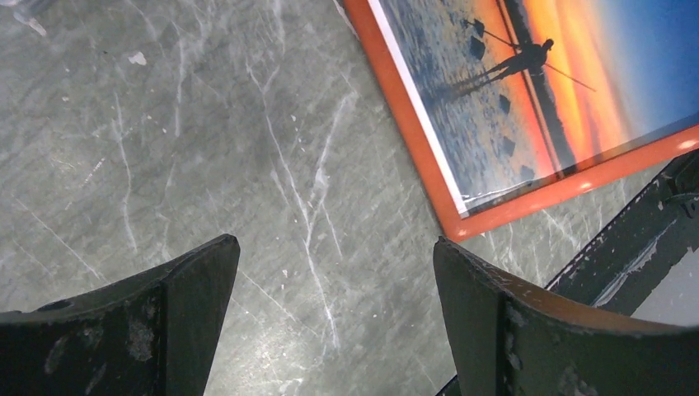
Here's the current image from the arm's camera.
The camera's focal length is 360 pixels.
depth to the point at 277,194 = 32.9 centimetres
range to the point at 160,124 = 29.9 centimetres
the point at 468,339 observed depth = 10.6 centimetres
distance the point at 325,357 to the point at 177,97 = 27.4 centimetres
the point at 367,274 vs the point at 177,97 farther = the point at 367,274
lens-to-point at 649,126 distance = 32.6 centimetres
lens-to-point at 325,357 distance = 34.5 centimetres
